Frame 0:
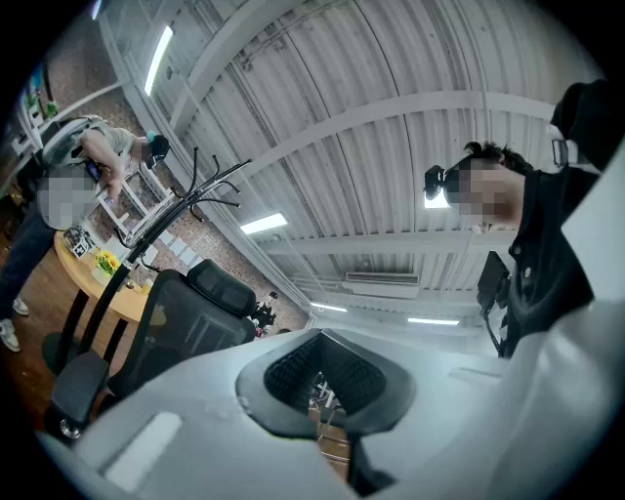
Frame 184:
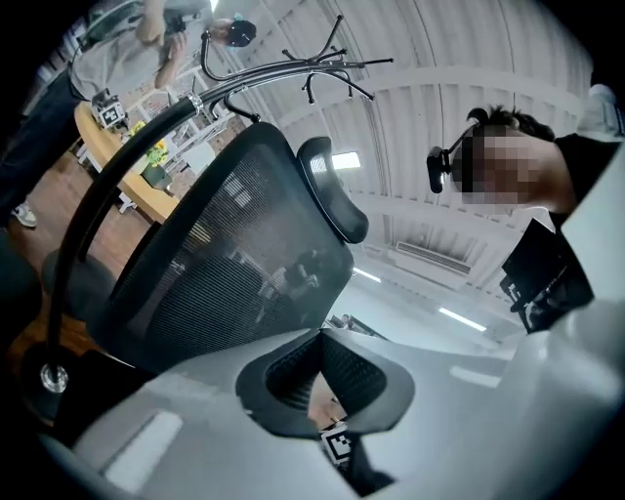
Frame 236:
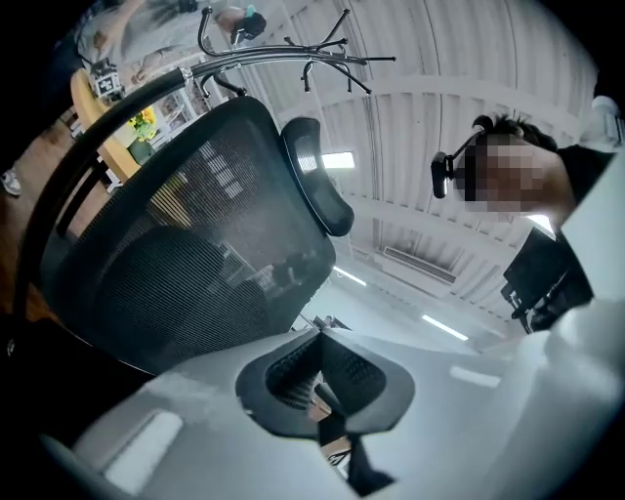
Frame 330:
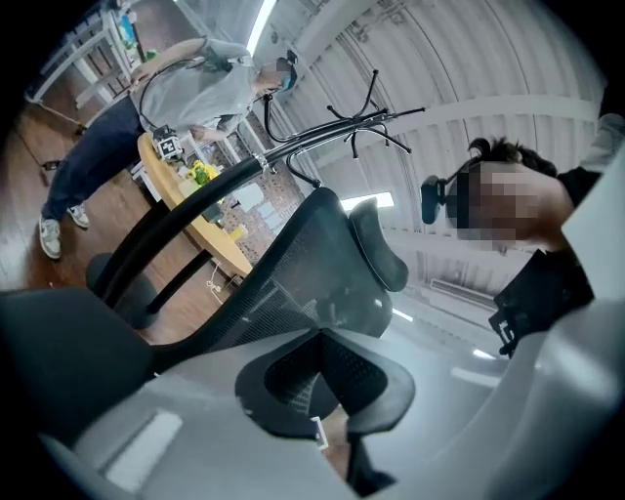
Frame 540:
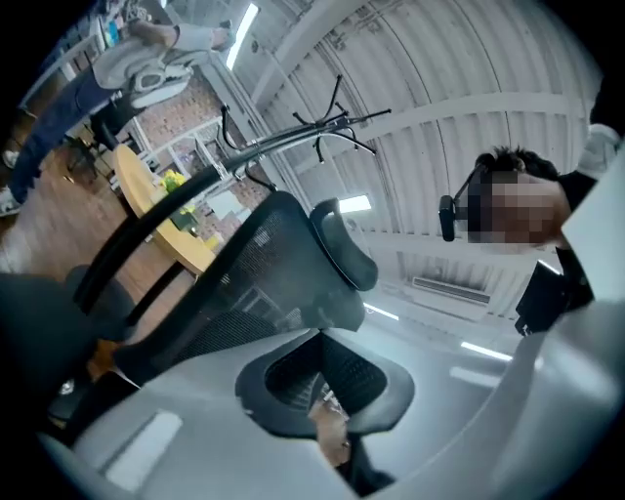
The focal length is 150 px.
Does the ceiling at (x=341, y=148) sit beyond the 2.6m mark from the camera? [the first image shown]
no
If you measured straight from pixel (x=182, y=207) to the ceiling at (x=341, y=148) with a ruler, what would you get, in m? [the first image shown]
Roughly 1.49m in a straight line.
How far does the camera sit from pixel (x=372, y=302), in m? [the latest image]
Close to 3.38m.
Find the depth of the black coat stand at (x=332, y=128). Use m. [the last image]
Close to 0.41m.
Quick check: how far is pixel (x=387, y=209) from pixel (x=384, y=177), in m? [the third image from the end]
My estimate is 0.45m.
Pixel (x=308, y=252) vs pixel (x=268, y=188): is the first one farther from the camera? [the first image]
yes
